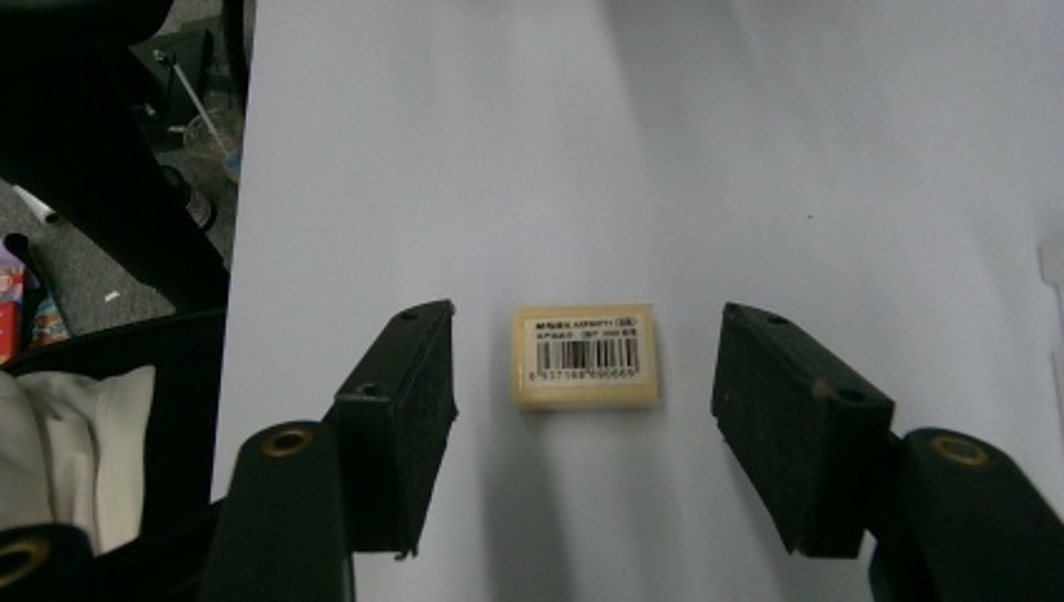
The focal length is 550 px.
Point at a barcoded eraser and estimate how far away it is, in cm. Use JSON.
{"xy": [585, 354], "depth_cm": 12.3}
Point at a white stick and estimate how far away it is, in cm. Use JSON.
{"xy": [204, 114], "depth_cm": 101.2}
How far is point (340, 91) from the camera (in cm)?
17.8
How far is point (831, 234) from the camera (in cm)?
14.3
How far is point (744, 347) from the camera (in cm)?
8.9
